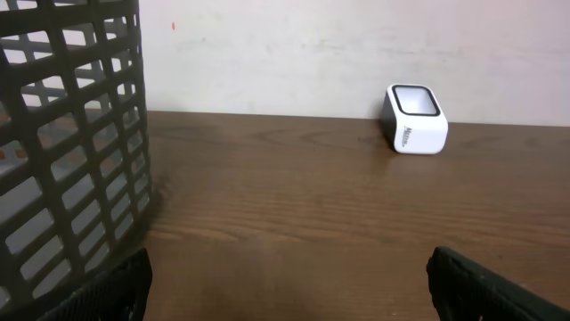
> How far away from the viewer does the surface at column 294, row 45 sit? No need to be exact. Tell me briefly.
Estimated at 55 centimeters.
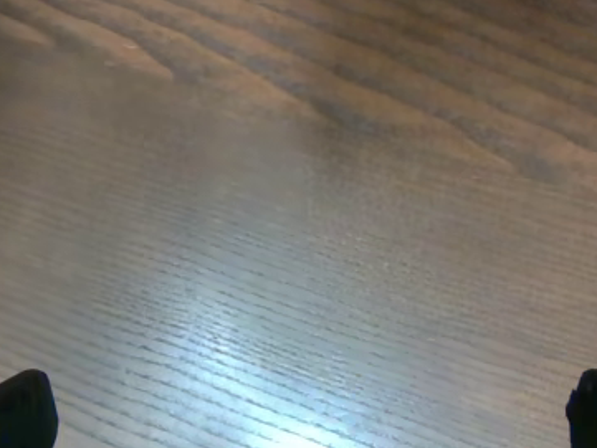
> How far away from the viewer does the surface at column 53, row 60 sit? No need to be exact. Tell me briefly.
Estimated at 25 centimeters.
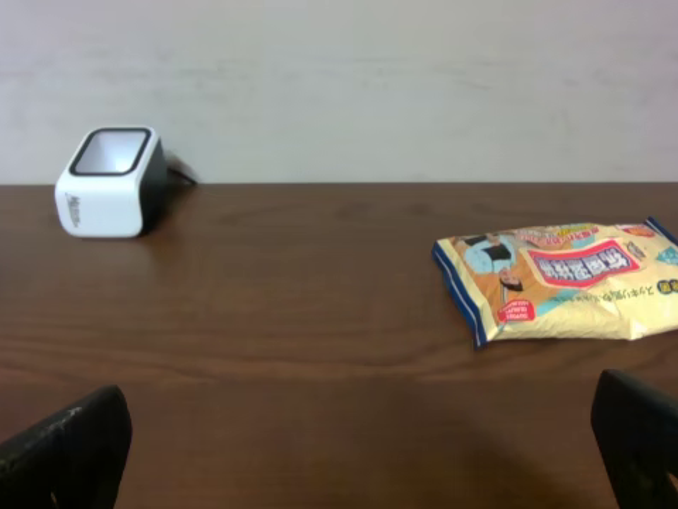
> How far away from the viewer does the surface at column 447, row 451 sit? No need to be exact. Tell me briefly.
Estimated at 27 centimeters.
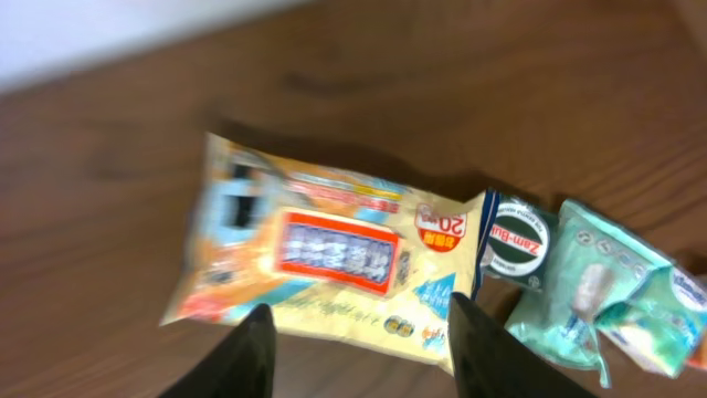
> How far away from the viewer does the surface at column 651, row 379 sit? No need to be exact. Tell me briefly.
Estimated at 29 centimeters.
